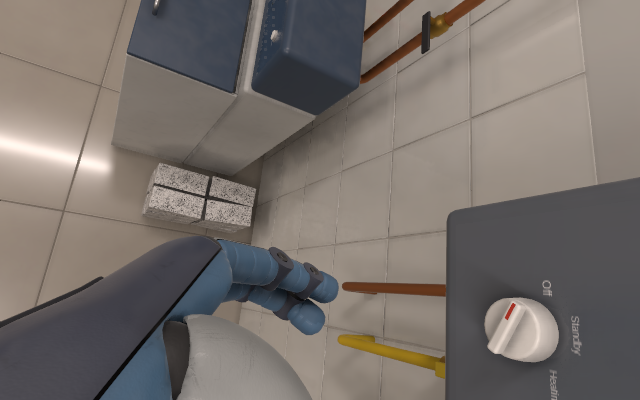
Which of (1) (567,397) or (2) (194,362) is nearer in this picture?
(2) (194,362)

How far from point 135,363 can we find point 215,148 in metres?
1.183

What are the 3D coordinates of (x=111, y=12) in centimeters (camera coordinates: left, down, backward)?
(76.7, -69.0, -133.1)

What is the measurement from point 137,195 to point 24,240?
1.106ft

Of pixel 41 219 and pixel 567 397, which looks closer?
pixel 567 397

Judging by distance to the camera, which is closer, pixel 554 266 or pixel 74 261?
pixel 554 266

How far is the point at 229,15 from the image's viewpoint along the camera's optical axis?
2.849ft

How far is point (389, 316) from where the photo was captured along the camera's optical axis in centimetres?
72.2

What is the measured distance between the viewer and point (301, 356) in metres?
0.959

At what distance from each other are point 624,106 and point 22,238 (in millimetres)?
1442

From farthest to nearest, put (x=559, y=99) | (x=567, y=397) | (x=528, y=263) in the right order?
(x=559, y=99) > (x=528, y=263) > (x=567, y=397)

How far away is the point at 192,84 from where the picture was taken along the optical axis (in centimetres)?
82.3

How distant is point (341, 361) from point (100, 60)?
1.281 m

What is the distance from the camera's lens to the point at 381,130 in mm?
884

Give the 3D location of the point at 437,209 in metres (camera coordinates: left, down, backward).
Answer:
(-0.221, 0.018, -0.679)

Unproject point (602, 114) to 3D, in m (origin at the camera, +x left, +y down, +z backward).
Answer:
(-0.373, -0.113, -0.477)

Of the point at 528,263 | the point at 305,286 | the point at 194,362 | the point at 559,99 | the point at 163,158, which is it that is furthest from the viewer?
the point at 163,158

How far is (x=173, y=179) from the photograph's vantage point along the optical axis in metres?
1.157

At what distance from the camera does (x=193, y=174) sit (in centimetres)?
119.4

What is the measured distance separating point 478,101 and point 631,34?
222 millimetres

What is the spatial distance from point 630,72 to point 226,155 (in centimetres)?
105.5

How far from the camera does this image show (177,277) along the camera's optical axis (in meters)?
0.088

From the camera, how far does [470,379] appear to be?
239 mm
